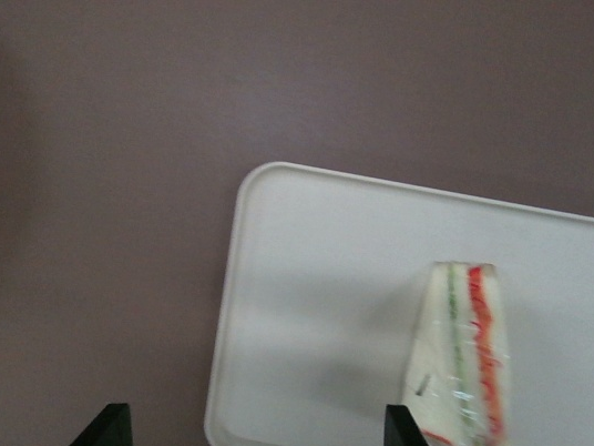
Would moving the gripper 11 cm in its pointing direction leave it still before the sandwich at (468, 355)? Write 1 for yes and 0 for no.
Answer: 1
